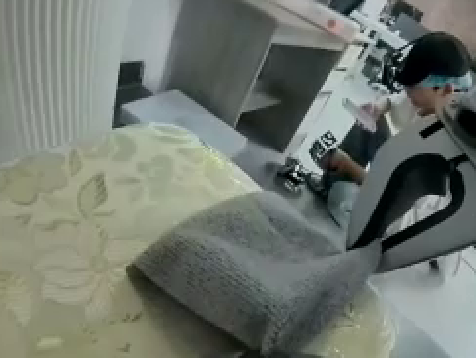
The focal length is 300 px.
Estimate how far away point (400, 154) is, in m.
0.192
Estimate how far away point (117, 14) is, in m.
0.331
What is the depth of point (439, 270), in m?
1.552
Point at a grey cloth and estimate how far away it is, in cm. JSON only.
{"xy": [246, 262], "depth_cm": 13.9}
